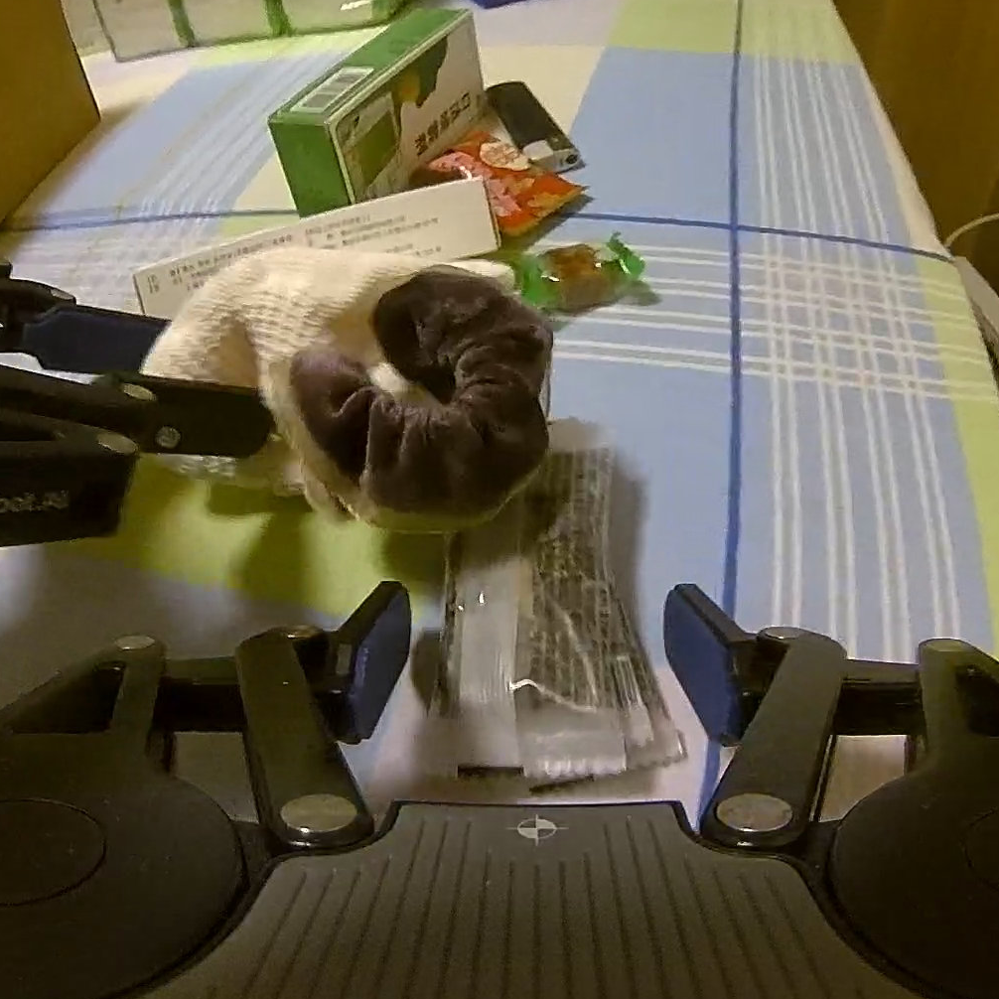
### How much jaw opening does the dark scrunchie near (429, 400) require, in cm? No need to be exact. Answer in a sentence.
To fit around the dark scrunchie near (429, 400), the fingers should spread 5 cm.

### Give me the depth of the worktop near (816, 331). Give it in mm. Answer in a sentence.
Measured from the camera, the worktop near (816, 331) is 236 mm away.

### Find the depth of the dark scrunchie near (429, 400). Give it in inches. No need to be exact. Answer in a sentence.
Looking through the camera, the dark scrunchie near (429, 400) is about 6 in away.

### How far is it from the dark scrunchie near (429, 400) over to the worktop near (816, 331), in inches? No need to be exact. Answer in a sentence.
Taking depth into account, the dark scrunchie near (429, 400) and the worktop near (816, 331) are 6 in apart.

